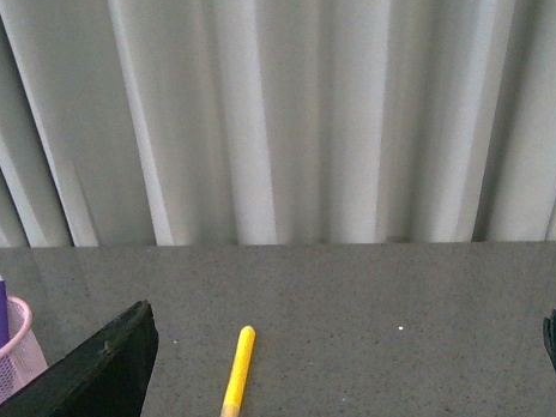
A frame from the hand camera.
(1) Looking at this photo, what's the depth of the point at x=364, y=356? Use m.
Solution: Its depth is about 0.47 m.
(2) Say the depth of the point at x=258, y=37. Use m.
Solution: Roughly 0.52 m.
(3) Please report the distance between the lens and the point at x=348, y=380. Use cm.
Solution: 44 cm from the camera.
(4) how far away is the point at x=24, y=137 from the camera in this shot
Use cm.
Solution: Maybe 60 cm.
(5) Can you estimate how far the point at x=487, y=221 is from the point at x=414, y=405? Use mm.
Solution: Around 344 mm, point to point.
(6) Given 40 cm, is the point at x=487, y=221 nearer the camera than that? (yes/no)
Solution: no
